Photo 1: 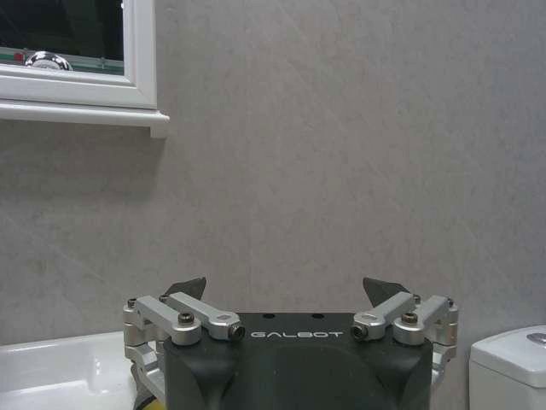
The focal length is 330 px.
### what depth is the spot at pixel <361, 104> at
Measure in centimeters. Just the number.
80

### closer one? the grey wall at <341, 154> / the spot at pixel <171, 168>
spot at pixel <171, 168>

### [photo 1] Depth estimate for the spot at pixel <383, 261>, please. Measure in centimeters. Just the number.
81

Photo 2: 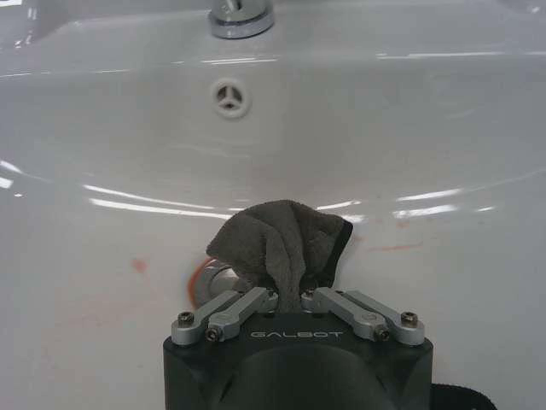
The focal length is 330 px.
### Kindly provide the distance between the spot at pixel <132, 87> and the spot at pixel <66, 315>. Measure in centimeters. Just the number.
17

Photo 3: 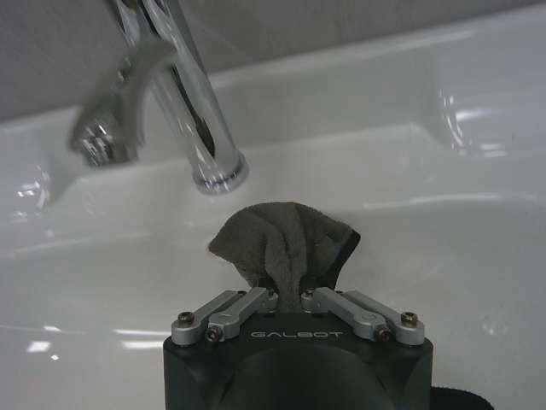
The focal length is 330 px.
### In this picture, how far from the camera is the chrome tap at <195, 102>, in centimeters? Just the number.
23

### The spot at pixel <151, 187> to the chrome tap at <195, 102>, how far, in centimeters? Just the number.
11

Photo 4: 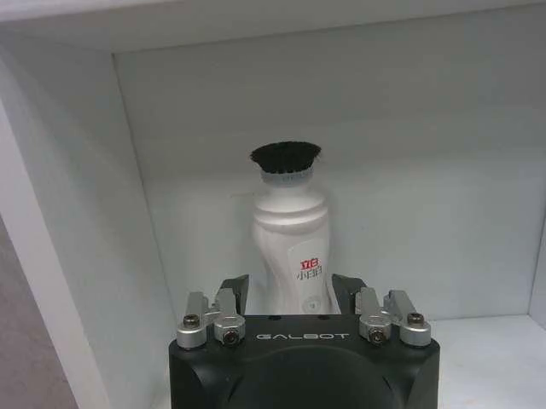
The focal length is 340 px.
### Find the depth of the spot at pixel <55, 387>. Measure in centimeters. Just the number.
29

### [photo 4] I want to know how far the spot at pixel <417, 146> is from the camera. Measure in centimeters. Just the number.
22

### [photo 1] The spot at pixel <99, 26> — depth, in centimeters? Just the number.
55

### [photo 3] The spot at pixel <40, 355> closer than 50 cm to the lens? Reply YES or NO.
YES

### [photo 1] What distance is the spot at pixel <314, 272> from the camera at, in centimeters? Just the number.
75

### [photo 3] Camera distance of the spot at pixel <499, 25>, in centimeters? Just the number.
24

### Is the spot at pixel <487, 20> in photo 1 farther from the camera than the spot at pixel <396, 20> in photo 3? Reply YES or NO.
YES

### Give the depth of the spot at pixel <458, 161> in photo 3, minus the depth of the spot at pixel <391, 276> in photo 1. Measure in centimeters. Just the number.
-58

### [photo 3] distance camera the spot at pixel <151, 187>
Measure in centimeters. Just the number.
31

